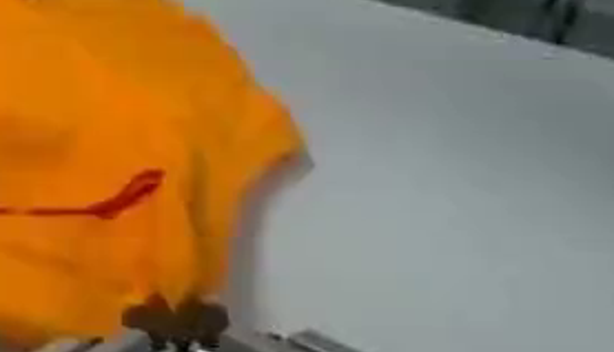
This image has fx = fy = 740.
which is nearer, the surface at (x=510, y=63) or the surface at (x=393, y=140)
surface at (x=393, y=140)
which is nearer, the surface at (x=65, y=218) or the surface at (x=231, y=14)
surface at (x=65, y=218)
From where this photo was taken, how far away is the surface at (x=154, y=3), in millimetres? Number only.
502
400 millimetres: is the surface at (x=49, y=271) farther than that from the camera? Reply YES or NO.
NO
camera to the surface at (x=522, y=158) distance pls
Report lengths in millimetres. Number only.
468
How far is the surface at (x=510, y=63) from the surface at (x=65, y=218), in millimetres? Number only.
445
